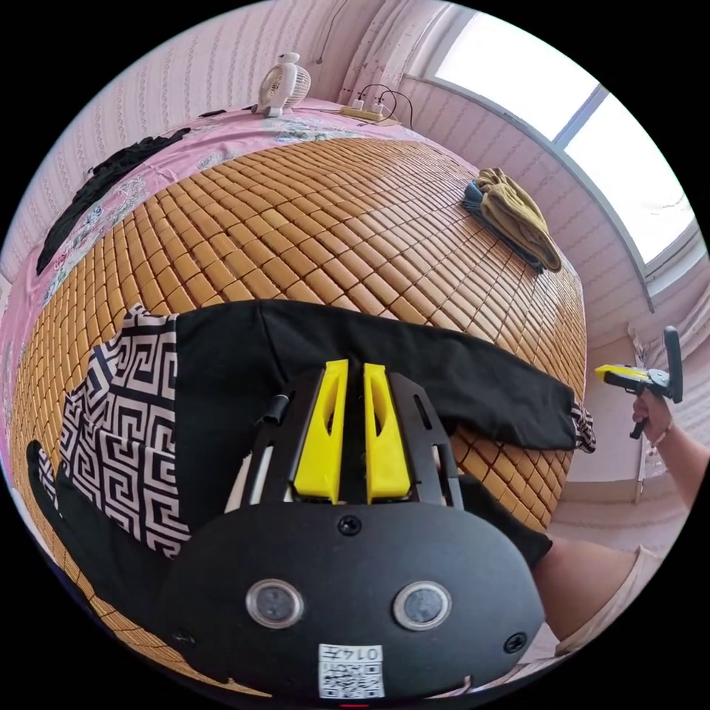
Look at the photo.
Give the depth of the spot at pixel x=515, y=346 relative to the camera. (Unit: centimetres)
24.7 cm
Locate the bamboo mat and estimate the distance from the camera (centimetres).
x=310, y=222, 23.0 cm
Find the distance between the spot at pixel x=452, y=234 and the camera. (Unit: centimetres)
29.8 cm
What's the range from the camera to the black shirt at x=310, y=355? (Unit: centimetres)
17.0 cm
